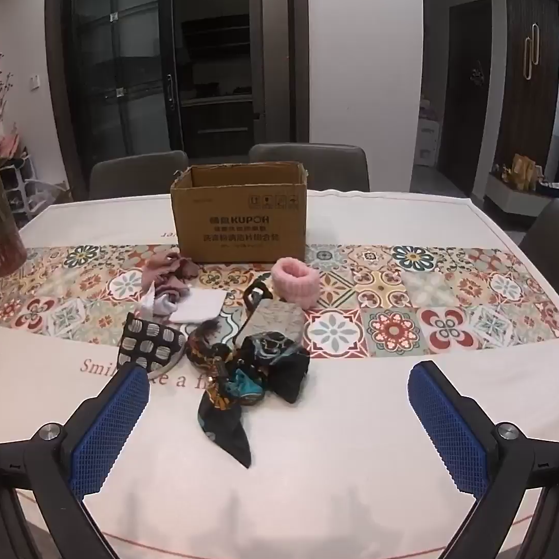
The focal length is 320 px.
Physically speaking, which is wider, the cardboard box located at column 235, row 212 or the dusty pink cloth located at column 294, row 280? cardboard box
What displacement of the cardboard box located at column 235, row 212, in camera-frame left/right, up/down and forward/back, would make it coincide with the dusty pink cloth located at column 294, row 280? Give it in cm. Positive means right and up and forward. (+10, -11, -6)
